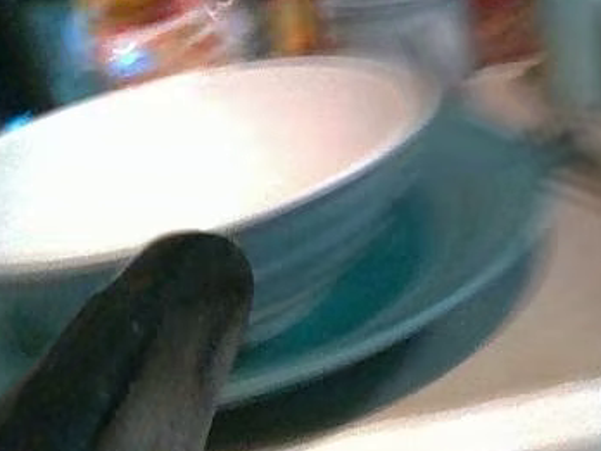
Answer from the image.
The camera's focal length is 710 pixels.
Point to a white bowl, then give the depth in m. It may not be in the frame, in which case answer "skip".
(177, 175), 0.29 m
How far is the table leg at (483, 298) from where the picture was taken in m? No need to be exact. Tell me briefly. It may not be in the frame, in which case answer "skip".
skip
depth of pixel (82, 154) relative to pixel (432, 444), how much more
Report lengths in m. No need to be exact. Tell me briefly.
Something like 0.09 m.
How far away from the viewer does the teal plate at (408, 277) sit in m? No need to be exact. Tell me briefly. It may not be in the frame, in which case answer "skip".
I'd say 0.24 m.
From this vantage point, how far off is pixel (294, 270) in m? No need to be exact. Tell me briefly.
Close to 0.19 m.
